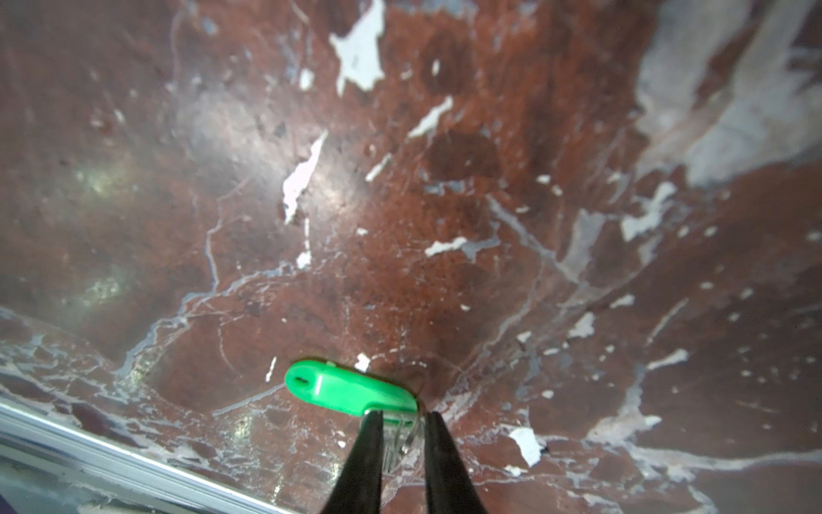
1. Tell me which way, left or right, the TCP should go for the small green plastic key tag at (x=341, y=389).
left
